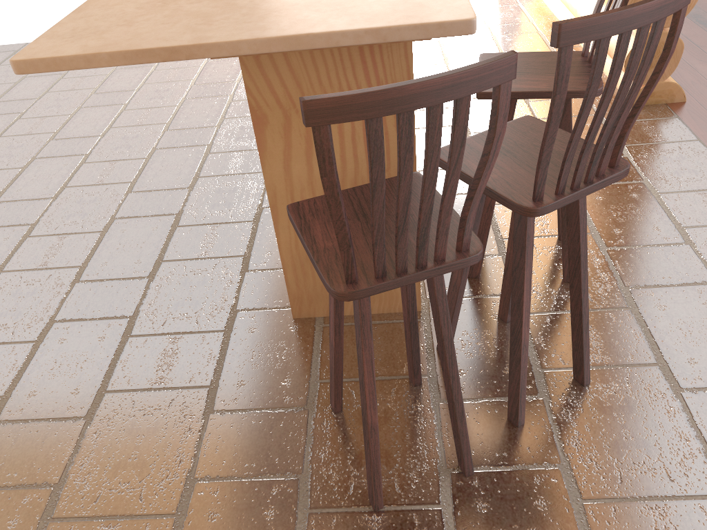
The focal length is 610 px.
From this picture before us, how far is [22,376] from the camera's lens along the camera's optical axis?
96.2 inches

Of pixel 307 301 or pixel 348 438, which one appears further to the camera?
pixel 307 301

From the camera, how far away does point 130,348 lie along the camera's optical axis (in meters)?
2.51

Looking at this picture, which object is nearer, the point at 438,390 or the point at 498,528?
the point at 498,528

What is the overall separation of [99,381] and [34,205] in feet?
5.40

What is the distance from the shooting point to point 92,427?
220 centimetres

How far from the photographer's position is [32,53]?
5.22 ft

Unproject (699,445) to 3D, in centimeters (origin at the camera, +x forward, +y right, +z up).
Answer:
(192, 108, -57)

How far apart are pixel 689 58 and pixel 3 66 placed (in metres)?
5.82

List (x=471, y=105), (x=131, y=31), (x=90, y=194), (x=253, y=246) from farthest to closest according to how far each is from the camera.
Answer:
(x=471, y=105), (x=90, y=194), (x=253, y=246), (x=131, y=31)

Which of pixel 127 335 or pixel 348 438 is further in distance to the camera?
pixel 127 335

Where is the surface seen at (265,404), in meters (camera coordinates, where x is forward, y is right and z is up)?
(2.21, -0.32, -0.50)

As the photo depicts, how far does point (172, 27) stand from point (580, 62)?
1.45 m

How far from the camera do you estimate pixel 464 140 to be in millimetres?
1156

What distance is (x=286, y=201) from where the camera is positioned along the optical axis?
221 centimetres

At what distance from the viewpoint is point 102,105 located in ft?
15.4

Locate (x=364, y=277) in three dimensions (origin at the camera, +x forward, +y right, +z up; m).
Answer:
(1.38, 0.03, -0.03)

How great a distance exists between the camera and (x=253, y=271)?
2.85 metres

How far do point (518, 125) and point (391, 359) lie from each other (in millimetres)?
976

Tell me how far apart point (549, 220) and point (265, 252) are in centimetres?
138

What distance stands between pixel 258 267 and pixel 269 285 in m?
0.15

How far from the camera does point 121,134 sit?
167 inches

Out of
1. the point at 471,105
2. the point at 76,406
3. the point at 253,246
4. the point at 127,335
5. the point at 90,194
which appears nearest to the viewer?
the point at 76,406
